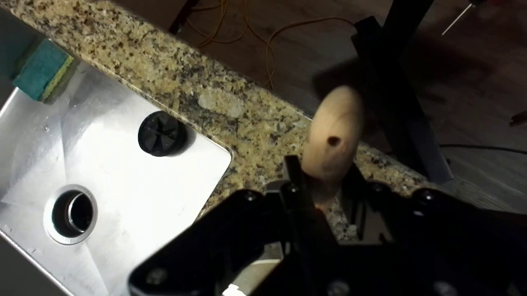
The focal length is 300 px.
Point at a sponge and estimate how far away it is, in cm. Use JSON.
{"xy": [46, 65], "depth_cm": 59.6}
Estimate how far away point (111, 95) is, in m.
0.592
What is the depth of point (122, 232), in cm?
55.8
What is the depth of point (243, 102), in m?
0.379
